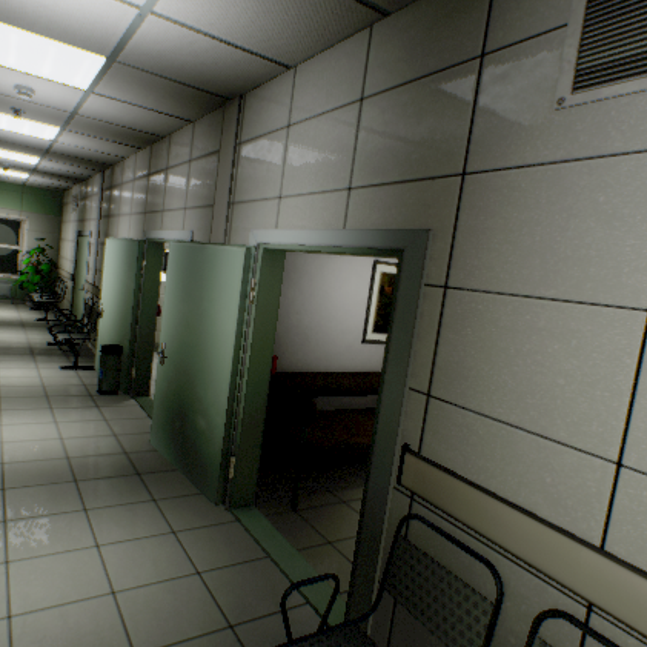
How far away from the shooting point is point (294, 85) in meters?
3.39

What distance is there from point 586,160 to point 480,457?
116 centimetres

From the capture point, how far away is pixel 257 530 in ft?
11.6

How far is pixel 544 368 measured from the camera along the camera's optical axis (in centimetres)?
178

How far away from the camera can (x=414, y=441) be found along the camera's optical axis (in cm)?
228

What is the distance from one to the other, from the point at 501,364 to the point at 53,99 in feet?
16.6

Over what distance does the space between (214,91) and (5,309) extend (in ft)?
36.6

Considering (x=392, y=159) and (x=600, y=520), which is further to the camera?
(x=392, y=159)

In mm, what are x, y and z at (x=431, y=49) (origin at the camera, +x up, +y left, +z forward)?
(1285, -502, 2341)

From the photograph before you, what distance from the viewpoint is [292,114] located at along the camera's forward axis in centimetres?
338

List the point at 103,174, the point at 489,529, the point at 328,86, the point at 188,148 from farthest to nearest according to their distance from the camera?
the point at 103,174
the point at 188,148
the point at 328,86
the point at 489,529

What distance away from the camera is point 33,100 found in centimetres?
497

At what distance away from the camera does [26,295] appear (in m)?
13.9

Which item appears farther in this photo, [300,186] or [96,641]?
[300,186]

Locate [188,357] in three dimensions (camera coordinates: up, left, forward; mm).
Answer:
(-300, 1197, 4300)

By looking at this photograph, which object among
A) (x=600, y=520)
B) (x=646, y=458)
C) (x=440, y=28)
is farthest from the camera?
(x=440, y=28)

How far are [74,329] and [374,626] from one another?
7.46 metres

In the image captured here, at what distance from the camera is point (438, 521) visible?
213cm

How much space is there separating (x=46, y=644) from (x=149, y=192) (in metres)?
5.23

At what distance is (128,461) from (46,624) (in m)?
2.08

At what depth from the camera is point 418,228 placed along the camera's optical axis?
7.67ft

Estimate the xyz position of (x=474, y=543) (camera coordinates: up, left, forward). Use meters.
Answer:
(-0.88, -0.60, 1.98)

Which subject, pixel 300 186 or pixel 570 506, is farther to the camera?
pixel 300 186
